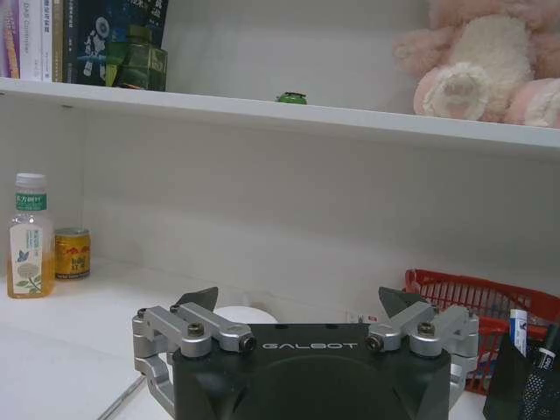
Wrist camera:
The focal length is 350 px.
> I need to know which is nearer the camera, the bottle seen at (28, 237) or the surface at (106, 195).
the bottle seen at (28, 237)
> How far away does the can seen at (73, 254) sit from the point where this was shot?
63.9cm
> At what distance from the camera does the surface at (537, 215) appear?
56.3cm
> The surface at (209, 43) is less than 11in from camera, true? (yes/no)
no
